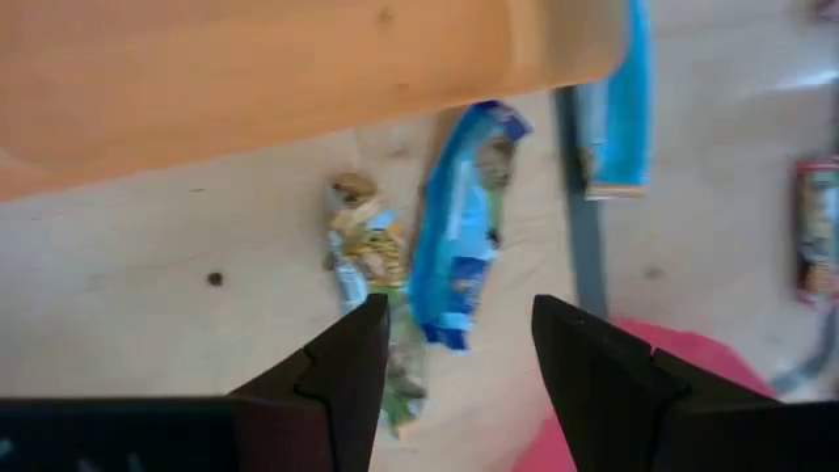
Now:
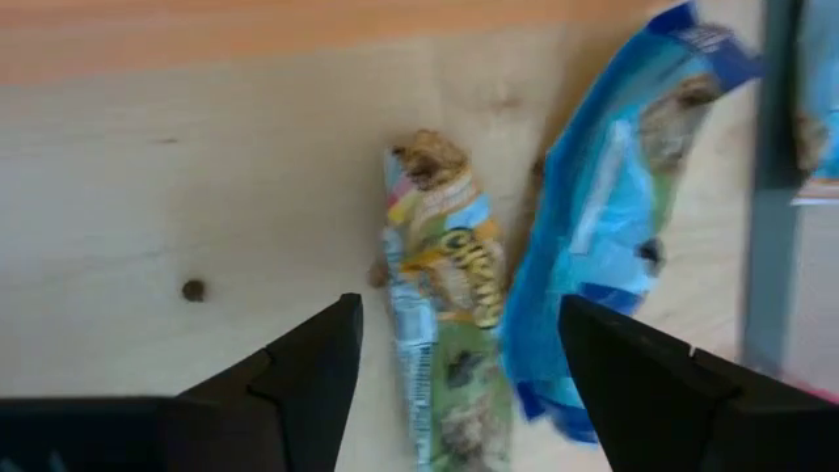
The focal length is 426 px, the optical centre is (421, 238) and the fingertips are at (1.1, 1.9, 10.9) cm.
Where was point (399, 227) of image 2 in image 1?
[338, 230]
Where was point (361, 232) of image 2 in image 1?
[314, 236]
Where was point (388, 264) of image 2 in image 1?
[333, 253]
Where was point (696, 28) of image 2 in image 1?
[498, 107]
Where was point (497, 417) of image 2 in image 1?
[412, 347]
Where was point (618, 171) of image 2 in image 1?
[466, 188]
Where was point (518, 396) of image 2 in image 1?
[422, 330]
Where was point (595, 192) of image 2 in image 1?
[456, 201]
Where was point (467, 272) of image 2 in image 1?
[382, 254]
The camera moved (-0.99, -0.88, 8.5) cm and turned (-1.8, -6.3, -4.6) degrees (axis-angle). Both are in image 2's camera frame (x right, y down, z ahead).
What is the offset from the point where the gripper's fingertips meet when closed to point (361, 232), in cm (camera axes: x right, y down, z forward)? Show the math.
In image 1: (314, 236)
Lens distortion: small, but the shift is too small to rely on once the turn is undone
Estimated depth ≈ 12.9 cm
Right of the camera = (x - centre x) · depth / focal length = (361 - 421) · 12.9 / 426 = -1.8 cm
Down from the camera = (y - centre y) · depth / focal length = (232 - 238) · 12.9 / 426 = -0.2 cm
Offset = (right, down, depth) - fingertips = (-1.8, -0.2, 12.9) - (1.1, 1.9, 10.9) = (-2.9, -2.1, 2.0) cm
Between the fingers? no
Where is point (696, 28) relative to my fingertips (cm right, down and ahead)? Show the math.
In image 1: (498, 107)
Lens distortion: small
With the camera's turn undone = (498, 107) rotated by (1.8, 6.3, 4.6) degrees = (560, 97)
Parallax in x = 560 - 696 = -136 px
Pixels from centre = 560 - 421 = 139 px
Depth = (focal length · move right - pixels from centre · move ahead) / parallax = (426 · (-0.99) - 139 · 8.5) / (-136) = (-421.74 - 1181.5) / (-136) = -1603.24 / (-136) = 11.8 cm
Right of the camera ≈ 7.8 cm
Down from the camera ≈ -5.9 cm
Offset = (right, down, depth) - fingertips = (7.8, -5.9, 11.8) - (1.1, 1.9, 10.9) = (6.7, -7.8, 0.9) cm
Between the fingers? no
